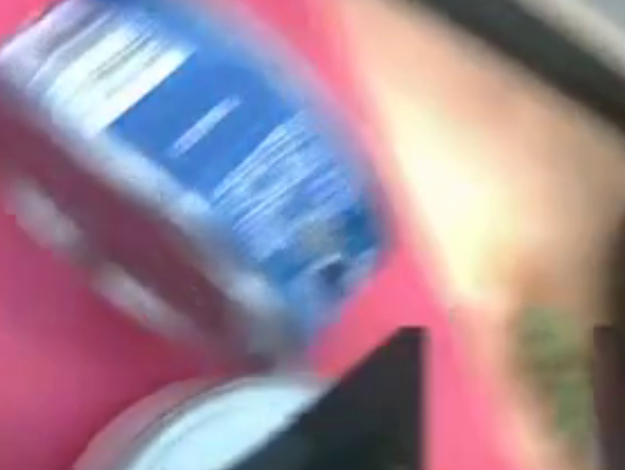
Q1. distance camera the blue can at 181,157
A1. It's 129 millimeters away.

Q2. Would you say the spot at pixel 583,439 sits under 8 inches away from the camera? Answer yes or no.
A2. No.

